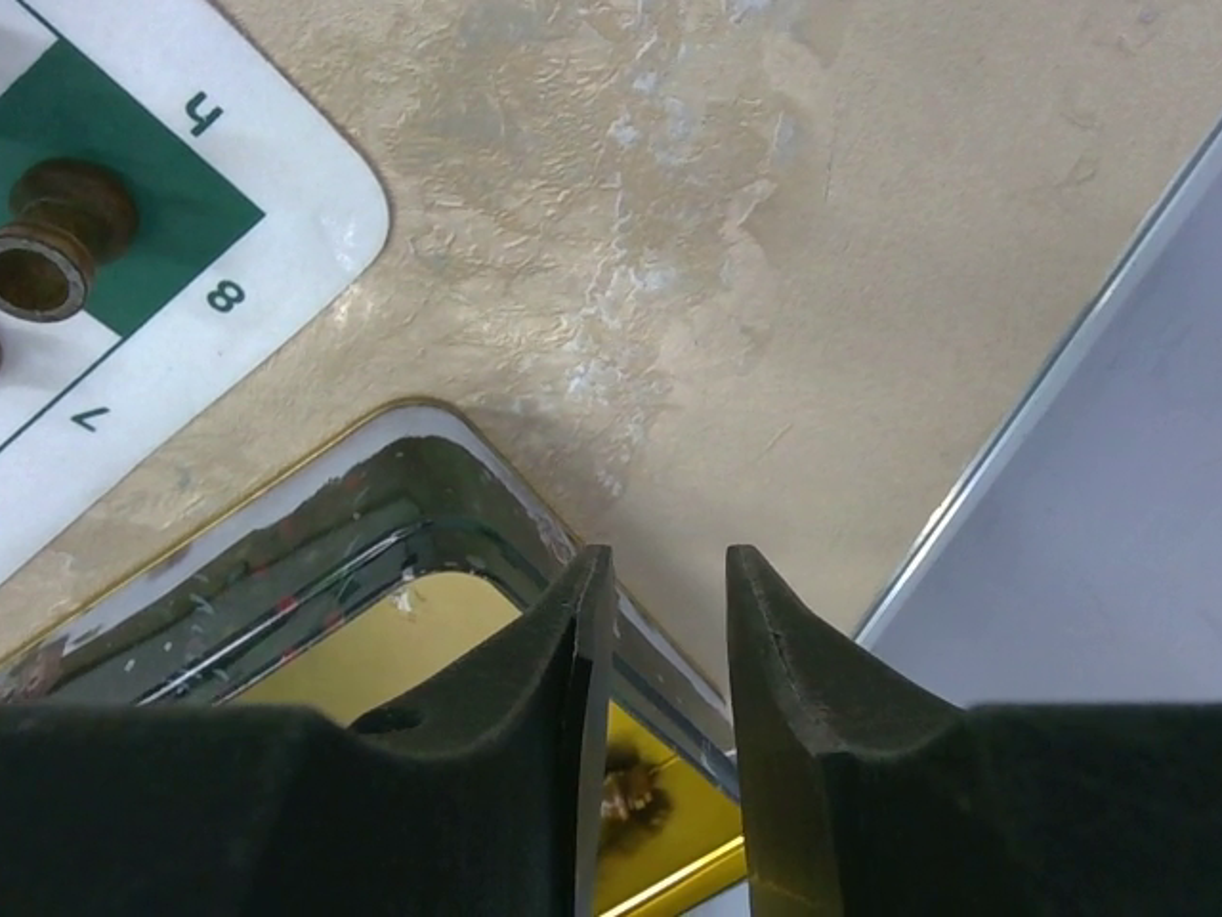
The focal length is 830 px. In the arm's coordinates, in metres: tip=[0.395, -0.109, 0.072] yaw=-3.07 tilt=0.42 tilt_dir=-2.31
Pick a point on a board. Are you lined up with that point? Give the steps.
Board: at (130, 85)
Going straight down, the gripper lands at: (592, 393)
Error right in the picture ≈ -0.074 m
Error up in the picture ≈ 0.073 m
Picture right, in the arm's axes = (cos(yaw), sin(yaw)) = (cos(-3.07), sin(-3.07)) = (-0.997, -0.072)
Picture up, in the arm's axes = (-sin(yaw), cos(yaw)) = (0.072, -0.997)
Move = error right × picture right + error up × picture up = -0.074 × (-0.997, -0.072) + 0.073 × (0.072, -0.997) = (0.079, -0.067) m
Goal = tip + move = (0.395, -0.109) + (0.079, -0.067) = (0.474, -0.176) m
Distance to move = √(0.079² + (-0.067)²) = 0.104 m
Lined up (within 0.02 m)? 0.104 ≥ 0.02, so no
